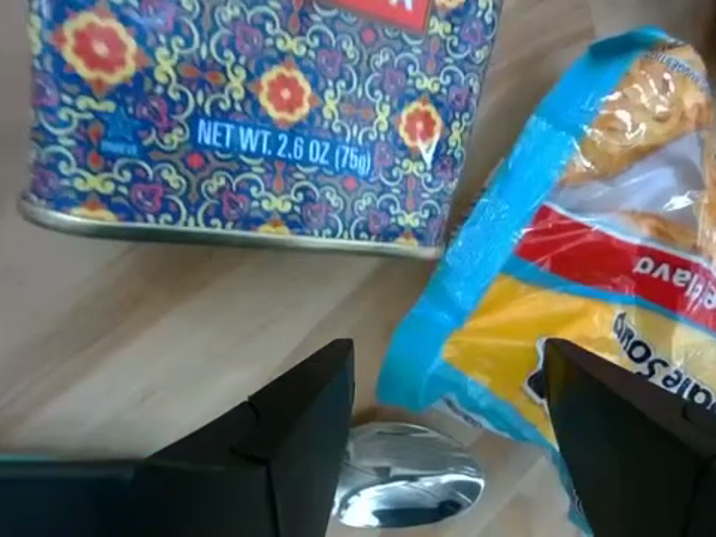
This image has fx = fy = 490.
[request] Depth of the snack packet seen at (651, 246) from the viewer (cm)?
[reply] 11.6 cm
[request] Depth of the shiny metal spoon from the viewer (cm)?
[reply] 14.2 cm
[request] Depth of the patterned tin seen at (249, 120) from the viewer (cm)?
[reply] 6.6 cm
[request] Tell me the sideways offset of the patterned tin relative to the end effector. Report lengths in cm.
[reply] Left: 3.2 cm
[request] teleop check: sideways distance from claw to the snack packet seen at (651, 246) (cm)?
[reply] Right: 4.8 cm
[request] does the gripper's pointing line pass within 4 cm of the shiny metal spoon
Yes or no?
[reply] No
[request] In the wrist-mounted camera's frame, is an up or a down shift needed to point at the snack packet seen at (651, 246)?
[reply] Up
